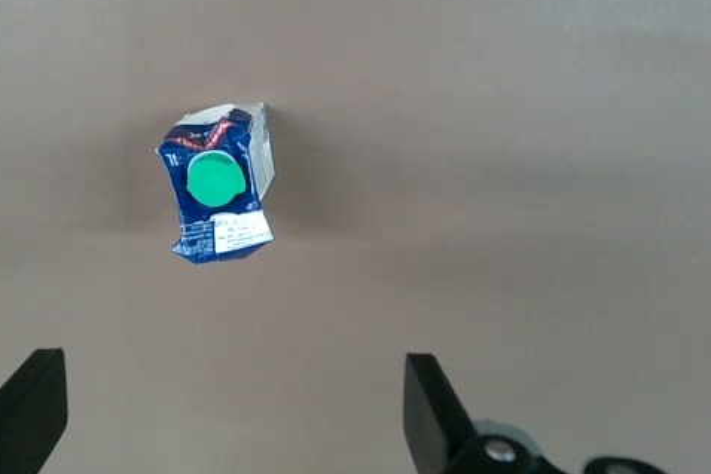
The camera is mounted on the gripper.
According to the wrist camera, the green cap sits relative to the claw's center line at 1.0 inches up.
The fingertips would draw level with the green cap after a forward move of 7.2 inches.
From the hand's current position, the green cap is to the left.
